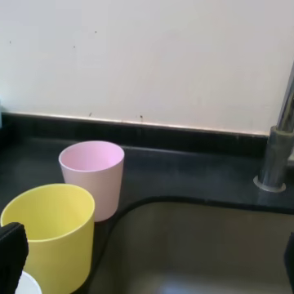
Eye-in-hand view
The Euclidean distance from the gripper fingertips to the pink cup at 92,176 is 20.0 cm.
